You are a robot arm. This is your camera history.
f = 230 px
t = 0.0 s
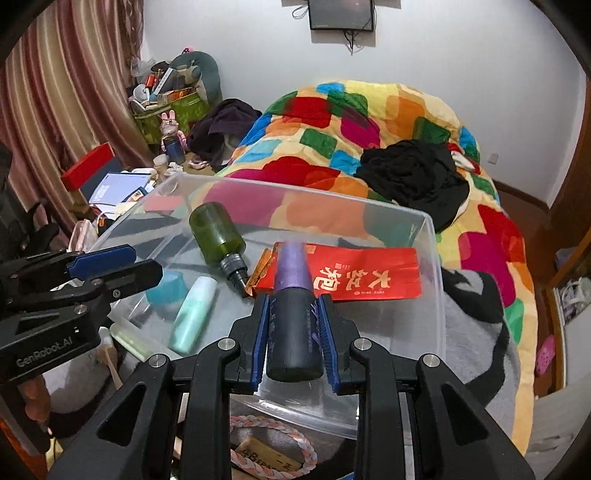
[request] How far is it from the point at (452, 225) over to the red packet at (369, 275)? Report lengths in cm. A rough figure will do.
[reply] 41
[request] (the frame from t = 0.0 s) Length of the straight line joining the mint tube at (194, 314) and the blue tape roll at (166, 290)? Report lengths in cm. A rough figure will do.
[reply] 4
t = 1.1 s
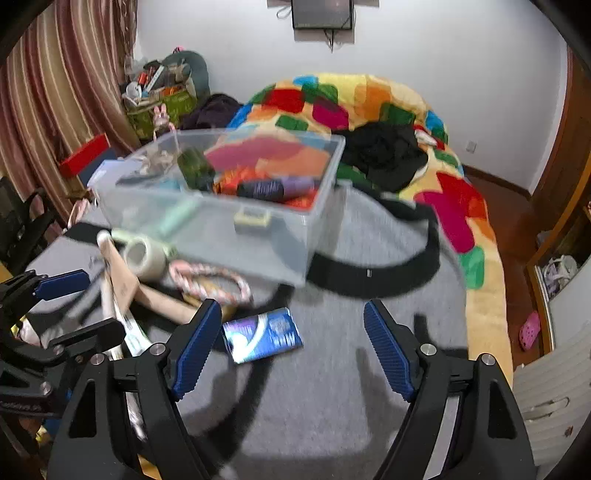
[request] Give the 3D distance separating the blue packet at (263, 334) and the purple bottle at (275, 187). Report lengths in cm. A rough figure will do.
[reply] 15
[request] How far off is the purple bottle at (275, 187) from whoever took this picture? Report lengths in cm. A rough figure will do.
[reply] 23
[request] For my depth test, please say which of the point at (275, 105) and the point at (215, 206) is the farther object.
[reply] point at (275, 105)
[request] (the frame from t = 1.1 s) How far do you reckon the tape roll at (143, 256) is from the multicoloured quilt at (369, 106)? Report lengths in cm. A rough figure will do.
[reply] 84
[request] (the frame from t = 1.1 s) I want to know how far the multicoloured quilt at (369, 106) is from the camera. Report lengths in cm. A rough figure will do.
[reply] 69
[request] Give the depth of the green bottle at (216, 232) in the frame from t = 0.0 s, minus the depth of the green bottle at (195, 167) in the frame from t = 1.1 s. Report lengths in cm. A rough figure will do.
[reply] -6
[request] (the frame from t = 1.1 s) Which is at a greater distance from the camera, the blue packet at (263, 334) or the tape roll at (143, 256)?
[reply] tape roll
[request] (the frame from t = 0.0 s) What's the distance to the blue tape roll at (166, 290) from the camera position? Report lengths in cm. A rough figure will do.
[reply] 18
